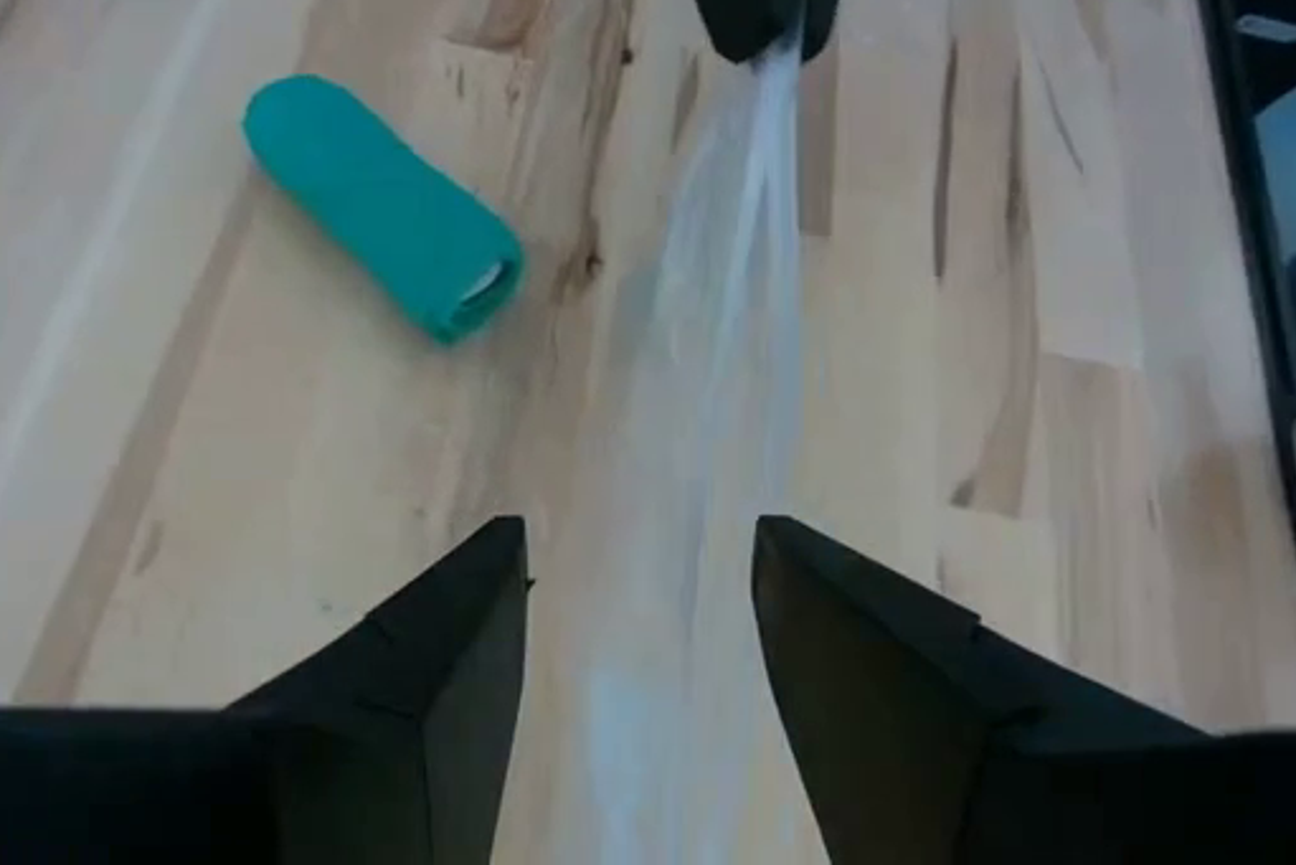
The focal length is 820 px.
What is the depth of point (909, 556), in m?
0.287
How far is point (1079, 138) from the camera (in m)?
0.373
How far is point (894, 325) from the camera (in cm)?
32.2
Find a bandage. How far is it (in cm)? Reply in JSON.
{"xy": [381, 206], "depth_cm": 28.0}
